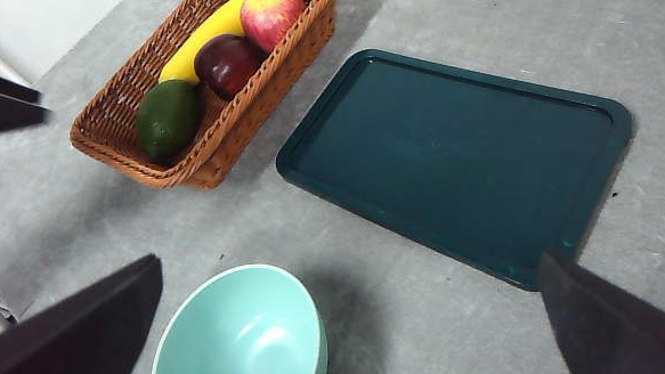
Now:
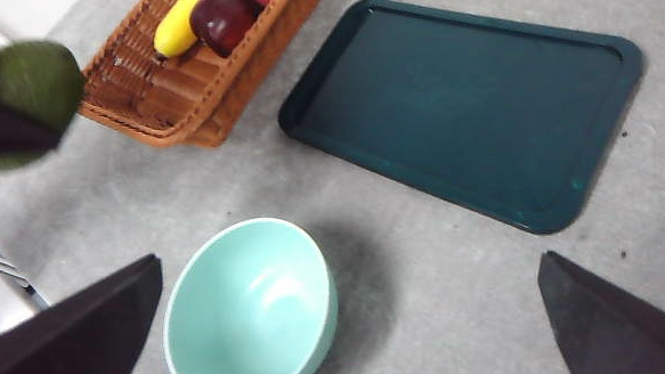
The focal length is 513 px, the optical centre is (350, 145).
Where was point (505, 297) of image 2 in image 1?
[496, 354]
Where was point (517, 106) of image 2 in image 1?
[510, 161]
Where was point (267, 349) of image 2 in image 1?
out of view
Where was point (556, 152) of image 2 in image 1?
[547, 209]
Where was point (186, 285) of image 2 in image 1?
[176, 329]
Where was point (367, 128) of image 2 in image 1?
[364, 176]
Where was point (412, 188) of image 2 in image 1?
[406, 238]
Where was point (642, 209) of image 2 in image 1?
[632, 269]
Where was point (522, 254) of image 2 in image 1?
[514, 310]
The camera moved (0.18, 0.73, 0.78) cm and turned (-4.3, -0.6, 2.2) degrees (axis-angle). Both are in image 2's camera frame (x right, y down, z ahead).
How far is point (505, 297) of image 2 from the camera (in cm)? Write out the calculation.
In image 1: (496, 354)
Lens distortion: small
Without the rotation = (496, 354) rotated by (4.3, 0.6, -2.2) degrees = (505, 305)
Shift in y = 305 - 297 = 8 px, too small to triangulate
Depth by eye ≈ 32.6 cm
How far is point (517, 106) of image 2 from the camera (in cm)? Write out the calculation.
In image 1: (510, 161)
Lens distortion: small
Without the rotation = (510, 161) rotated by (4.3, 0.6, -2.2) degrees = (516, 116)
Shift in y = 116 - 106 = 10 px
Pixels from centre = 116 - 145 = -29 px
Depth = (focal length × move down - pixels from centre × move ahead) / shift = (513 × 0.73 - (-29) × 0.78) / 10 = (374.49 - (-22.62)) / 10 = 397.11 / 10 = 39.7 cm
